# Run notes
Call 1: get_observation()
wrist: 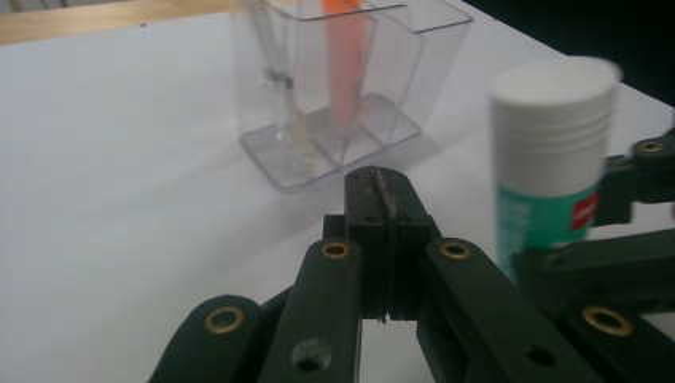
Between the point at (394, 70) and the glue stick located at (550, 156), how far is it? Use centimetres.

11.6

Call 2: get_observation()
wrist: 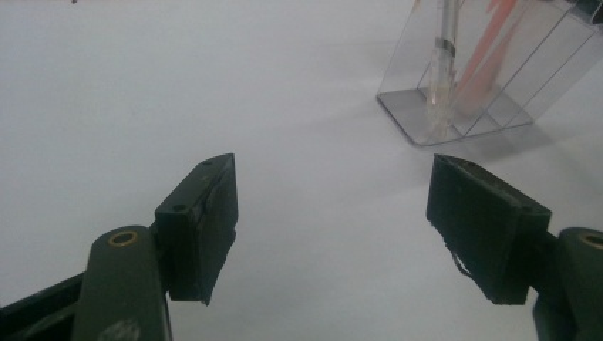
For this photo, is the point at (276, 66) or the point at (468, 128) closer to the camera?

point at (468, 128)

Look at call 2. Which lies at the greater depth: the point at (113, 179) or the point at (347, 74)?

point at (347, 74)

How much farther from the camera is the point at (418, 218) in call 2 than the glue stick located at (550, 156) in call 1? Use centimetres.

8.8

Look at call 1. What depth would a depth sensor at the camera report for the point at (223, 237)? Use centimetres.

18.0

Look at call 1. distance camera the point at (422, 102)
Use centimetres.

23.1

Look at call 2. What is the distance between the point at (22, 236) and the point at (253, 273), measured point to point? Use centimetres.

10.2

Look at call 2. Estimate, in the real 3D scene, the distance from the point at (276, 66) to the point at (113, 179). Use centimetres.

14.6

